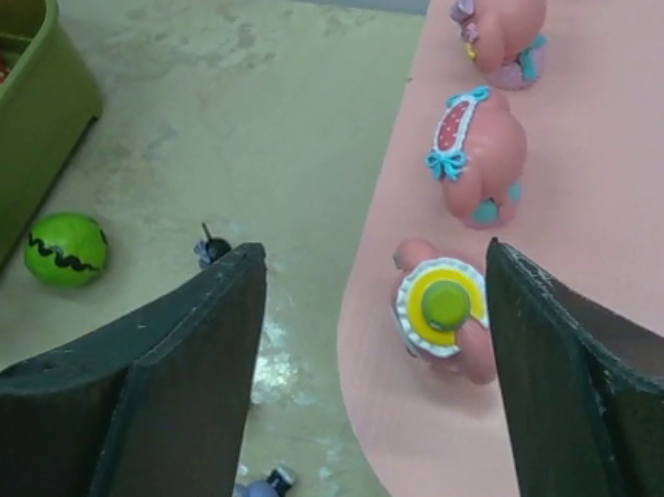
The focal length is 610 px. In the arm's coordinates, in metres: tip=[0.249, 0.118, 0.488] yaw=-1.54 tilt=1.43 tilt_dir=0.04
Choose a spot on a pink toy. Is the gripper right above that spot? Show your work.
Pink toy: pixel (498, 10)
Spot straight below the gripper: (402, 376)
Error right in the picture ≈ 0.050 m
Error up in the picture ≈ 0.146 m
Picture right, in the arm's axes = (cos(yaw), sin(yaw)) = (cos(-1.54), sin(-1.54)) = (0.031, -1.000)
Picture up, in the arm's axes = (-sin(yaw), cos(yaw)) = (1.000, 0.031)
Move = error right * picture right + error up * picture up = 0.050 * (0.031, -1.000) + 0.146 * (1.000, 0.031) = (0.148, -0.045) m
Target = tip + move = (0.249, 0.118) + (0.148, -0.045) = (0.397, 0.073) m
Distance to move = sqrt(0.148^2 + (-0.045)^2) = 0.155 m
Lined up (within 0.02 m)? 0.155 >= 0.02, so no
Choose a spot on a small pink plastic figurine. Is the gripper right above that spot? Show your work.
Small pink plastic figurine: pixel (439, 294)
Spot straight below the gripper: (402, 376)
Error right in the picture ≈ 0.016 m
Error up in the picture ≈ 0.013 m
Picture right, in the arm's axes = (cos(yaw), sin(yaw)) = (cos(-1.54), sin(-1.54)) = (0.031, -1.000)
Picture up, in the arm's axes = (-sin(yaw), cos(yaw)) = (1.000, 0.031)
Move = error right * picture right + error up * picture up = 0.016 * (0.031, -1.000) + 0.013 * (1.000, 0.031) = (0.013, -0.016) m
Target = tip + move = (0.249, 0.118) + (0.013, -0.016) = (0.262, 0.102) m
Distance to move = sqrt(0.013^2 + (-0.016)^2) = 0.021 m
Lined up (within 0.02 m)? 0.021 >= 0.02, so no
